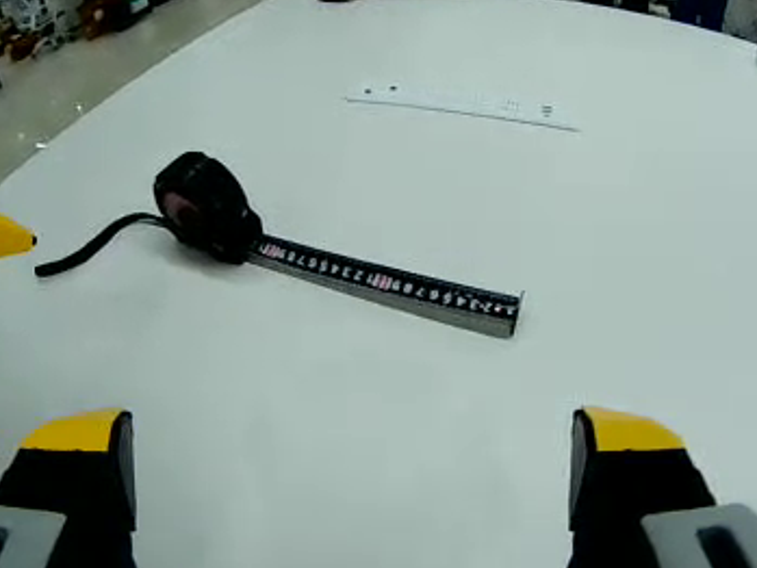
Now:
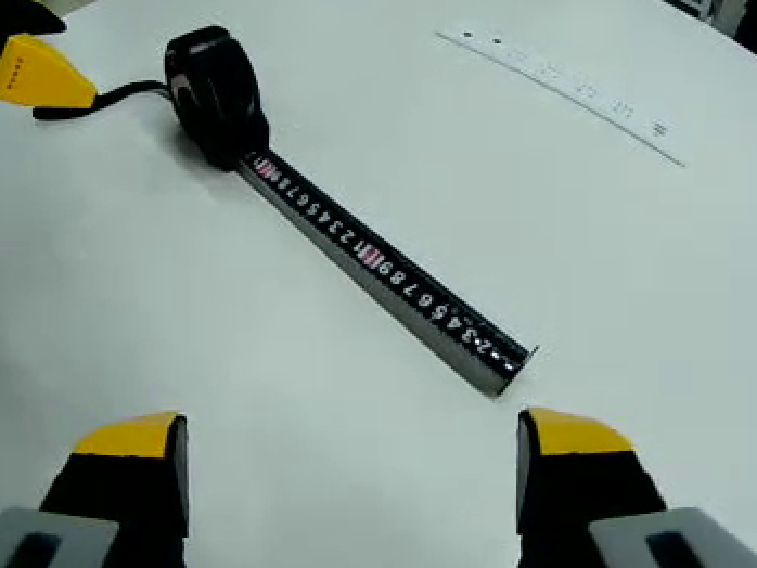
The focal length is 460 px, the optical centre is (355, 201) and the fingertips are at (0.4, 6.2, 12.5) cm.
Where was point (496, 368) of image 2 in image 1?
[503, 316]
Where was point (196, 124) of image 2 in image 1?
[198, 236]
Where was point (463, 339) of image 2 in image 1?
[471, 308]
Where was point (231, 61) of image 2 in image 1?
[217, 177]
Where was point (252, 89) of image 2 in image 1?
[240, 195]
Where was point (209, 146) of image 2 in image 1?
[217, 249]
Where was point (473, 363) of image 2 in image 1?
[484, 321]
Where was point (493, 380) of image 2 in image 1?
[503, 326]
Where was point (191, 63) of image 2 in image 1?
[188, 188]
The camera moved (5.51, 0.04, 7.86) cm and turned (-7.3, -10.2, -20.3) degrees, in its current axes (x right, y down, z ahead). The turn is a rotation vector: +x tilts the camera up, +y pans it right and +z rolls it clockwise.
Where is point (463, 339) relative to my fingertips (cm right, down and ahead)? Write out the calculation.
Match in image 1: (471, 308)
Lens distortion: small
Corrected for the turn = (471, 308) rotated by (7.3, 10.2, 20.3) degrees = (520, 302)
Parallax in x = 520 - 463 = 57 px
Pixels from centre = 520 - 355 = 165 px
Depth = (focal length × move right - pixels from centre × move ahead) / parallax = (460 × 5.51 - 165 × 7.86) / 57 = (2534.6 - 1296.9) / 57 = 1237.7 / 57 = 21.7 cm
Right of the camera ≈ 5.3 cm
Down from the camera ≈ 6.8 cm
From the fingertips = (right, down, depth) - fingertips = (5.3, 6.8, 21.7) - (0.4, 6.2, 12.5) = (4.9, 0.6, 9.2) cm
Would the fingertips close on that exact spot? no
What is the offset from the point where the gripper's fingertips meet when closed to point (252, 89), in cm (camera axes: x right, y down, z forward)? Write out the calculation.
Match in image 1: (240, 195)
Lens distortion: small
Corrected for the turn = (240, 195) rotated by (7.3, 10.2, 20.3) degrees = (341, 113)
Parallax in x = 341 - 252 = 89 px
Pixels from centre = 341 - 355 = -14 px
Depth = (focal length × move right - pixels from centre × move ahead) / parallax = (460 × 5.51 - (-14) × 7.86) / 89 = (2534.6 - (-110.04)) / 89 = 2644.64 / 89 = 29.7 cm
Right of the camera ≈ -6.9 cm
Down from the camera ≈ -7.5 cm
From the fingertips = (right, down, depth) - fingertips = (-6.9, -7.5, 29.7) - (0.4, 6.2, 12.5) = (-7.3, -13.7, 17.2) cm
Would the fingertips close on that exact spot? no
